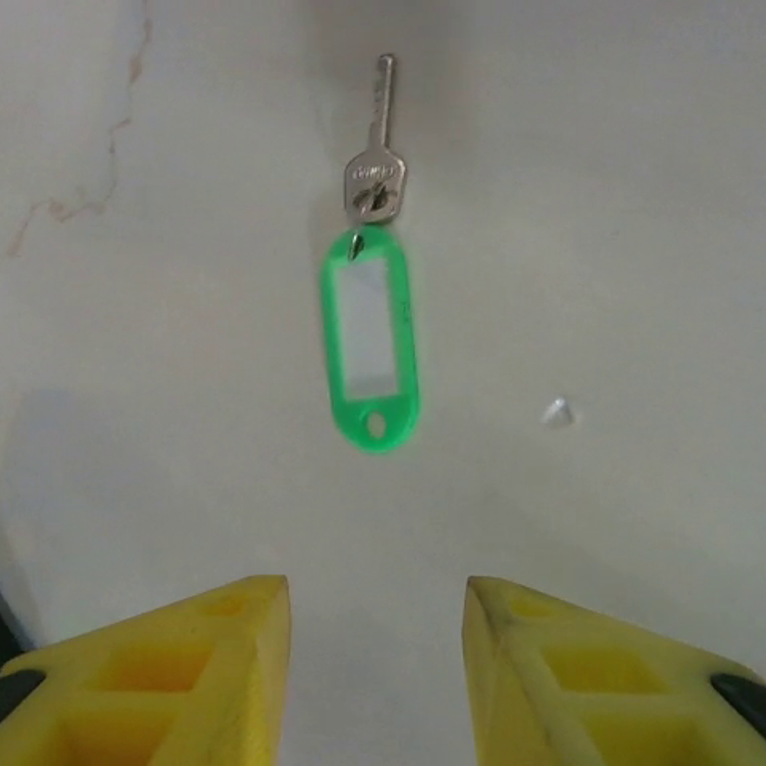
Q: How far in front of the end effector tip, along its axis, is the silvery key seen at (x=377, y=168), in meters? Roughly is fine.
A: 0.07 meters more.
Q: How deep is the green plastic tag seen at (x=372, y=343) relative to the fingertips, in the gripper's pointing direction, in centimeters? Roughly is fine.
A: Approximately 6 centimeters.
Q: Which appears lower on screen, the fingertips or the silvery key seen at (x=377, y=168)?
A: The fingertips are lower in the image.
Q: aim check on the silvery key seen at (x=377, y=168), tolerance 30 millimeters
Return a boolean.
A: False
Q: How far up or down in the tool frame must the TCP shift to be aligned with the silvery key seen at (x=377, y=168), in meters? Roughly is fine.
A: Move the gripper 0.05 meters up.
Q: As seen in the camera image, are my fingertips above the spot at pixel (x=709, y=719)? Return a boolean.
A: True.
